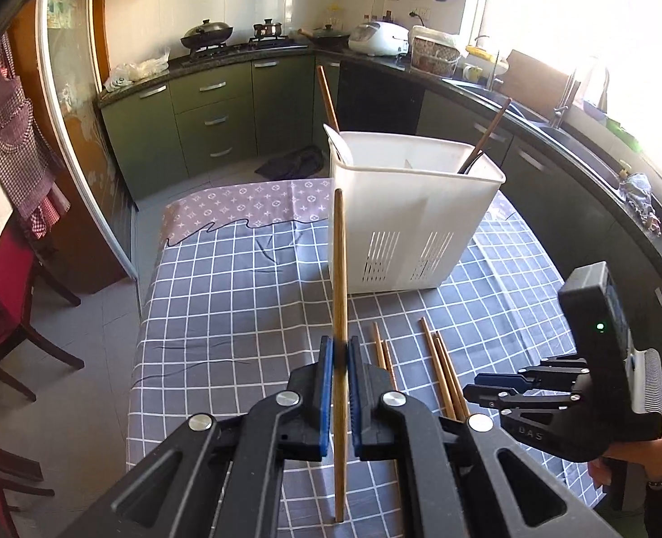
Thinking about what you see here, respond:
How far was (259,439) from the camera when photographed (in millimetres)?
61

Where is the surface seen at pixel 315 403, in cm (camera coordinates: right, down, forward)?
(-0.5, 4.2, 7.9)

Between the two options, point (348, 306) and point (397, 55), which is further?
point (397, 55)

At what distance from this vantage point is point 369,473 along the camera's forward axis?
18.7 cm

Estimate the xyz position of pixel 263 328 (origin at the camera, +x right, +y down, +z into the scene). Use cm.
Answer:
(-6.8, 6.0, 27.2)

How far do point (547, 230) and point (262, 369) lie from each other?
87.6 cm

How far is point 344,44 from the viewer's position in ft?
4.527

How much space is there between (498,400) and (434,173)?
0.589ft

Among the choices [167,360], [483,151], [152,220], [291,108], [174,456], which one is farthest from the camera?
[291,108]

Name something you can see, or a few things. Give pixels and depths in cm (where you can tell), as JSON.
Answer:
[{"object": "white spoon", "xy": [336, 144], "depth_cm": 17.4}, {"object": "white slotted utensil holder", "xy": [412, 216], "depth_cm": 21.5}, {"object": "wooden chopstick", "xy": [339, 270]}]

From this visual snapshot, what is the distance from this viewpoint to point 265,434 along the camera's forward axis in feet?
0.207

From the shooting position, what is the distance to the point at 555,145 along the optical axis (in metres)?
0.553

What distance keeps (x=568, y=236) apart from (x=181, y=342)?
94.8cm

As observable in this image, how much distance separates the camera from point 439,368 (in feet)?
0.809

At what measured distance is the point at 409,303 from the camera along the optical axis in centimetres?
29.9

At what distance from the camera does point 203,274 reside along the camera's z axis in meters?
0.311

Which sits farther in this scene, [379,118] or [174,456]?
[379,118]

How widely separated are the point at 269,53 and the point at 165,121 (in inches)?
27.26
